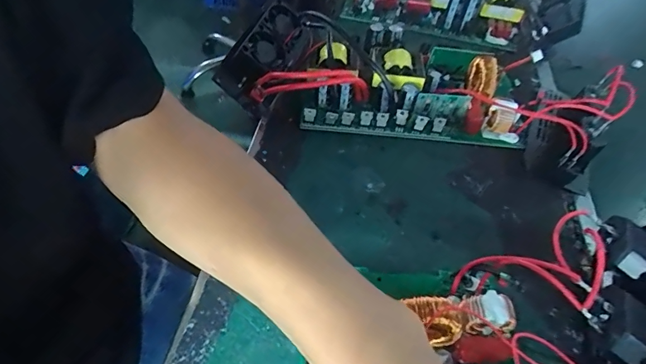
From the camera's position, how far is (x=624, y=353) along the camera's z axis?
0.205 meters

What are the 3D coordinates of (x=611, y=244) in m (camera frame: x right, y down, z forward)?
(0.171, 0.037, 0.244)

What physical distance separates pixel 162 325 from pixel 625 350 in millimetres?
372

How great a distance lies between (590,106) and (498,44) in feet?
0.545

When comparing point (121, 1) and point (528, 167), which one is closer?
point (121, 1)

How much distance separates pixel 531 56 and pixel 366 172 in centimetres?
18.6

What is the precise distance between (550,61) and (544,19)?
0.161ft

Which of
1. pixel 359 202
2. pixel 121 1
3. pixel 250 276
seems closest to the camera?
pixel 250 276

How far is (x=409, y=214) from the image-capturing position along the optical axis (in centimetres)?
31.4

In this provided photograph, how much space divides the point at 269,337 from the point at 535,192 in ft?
0.770

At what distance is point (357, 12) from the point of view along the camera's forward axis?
49.0 centimetres

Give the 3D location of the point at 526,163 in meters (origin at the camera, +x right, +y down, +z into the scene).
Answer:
(0.173, -0.016, 0.349)

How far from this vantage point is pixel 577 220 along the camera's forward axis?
31.9 centimetres

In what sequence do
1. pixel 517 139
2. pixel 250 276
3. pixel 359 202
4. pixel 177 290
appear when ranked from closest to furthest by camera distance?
pixel 250 276
pixel 359 202
pixel 517 139
pixel 177 290

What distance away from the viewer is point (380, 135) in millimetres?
359

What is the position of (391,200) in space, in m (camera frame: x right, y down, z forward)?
(0.053, 0.014, 0.320)

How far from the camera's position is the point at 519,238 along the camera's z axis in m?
0.295

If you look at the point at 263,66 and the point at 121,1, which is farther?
the point at 263,66

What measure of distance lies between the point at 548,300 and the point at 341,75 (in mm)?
221

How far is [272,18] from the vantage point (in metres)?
0.387

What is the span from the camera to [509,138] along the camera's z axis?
0.353m

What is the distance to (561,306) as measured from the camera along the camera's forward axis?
0.268 meters

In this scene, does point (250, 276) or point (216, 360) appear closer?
point (250, 276)
